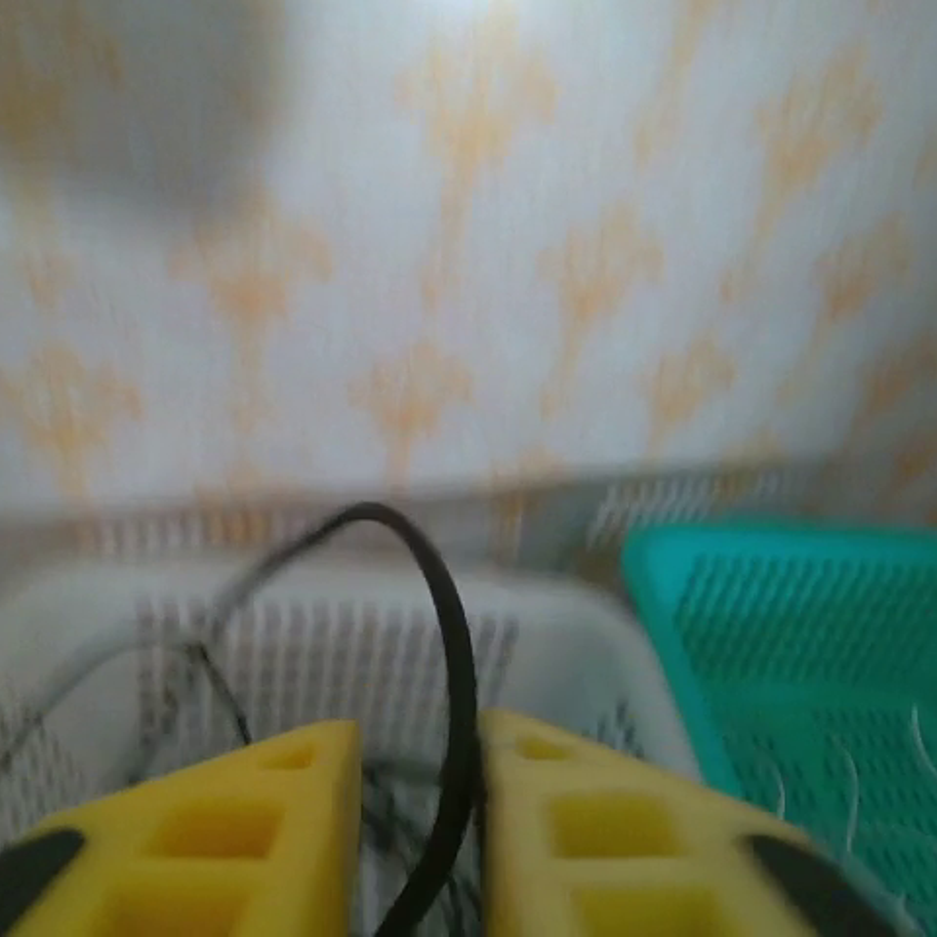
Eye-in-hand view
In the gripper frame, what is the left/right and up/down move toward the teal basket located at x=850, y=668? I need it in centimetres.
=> right 25.4 cm, down 22.2 cm
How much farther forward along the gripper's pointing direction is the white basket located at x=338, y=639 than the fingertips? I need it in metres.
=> 0.196 m
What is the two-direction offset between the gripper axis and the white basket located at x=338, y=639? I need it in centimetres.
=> left 3.1 cm, down 13.7 cm
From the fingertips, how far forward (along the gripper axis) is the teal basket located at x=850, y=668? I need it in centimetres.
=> 28.0 cm
